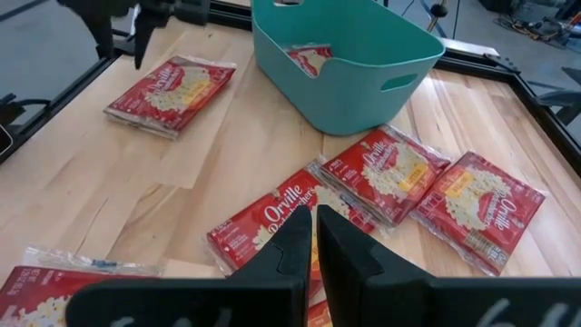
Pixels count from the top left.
Are you pointing at the teal basket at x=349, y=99 closely enough that the miss is under 3 centimeters? Yes or no? no
Ignoring left-right and up-down, how far ahead of the fingers along the approach axis is the popcorn bag at x=478, y=205? Measure in centimetres. 20.5 centimeters
Is the packet at x=388, y=168 sitting left or right of the fingertips? right
In which direction and by how much should the end effector translate sideways to align with the popcorn bag at x=478, y=205? Measure in centimetres. 21.1 centimeters to the right
How far in front of the tool tip does the packet at x=388, y=168 sit along the gripper's axis, ignoring sideways offset? Measure in centimetres. 23.9 centimeters
how far do the fingers have to go forward to get to the teal basket
Measure in centimetres. 26.6 centimeters
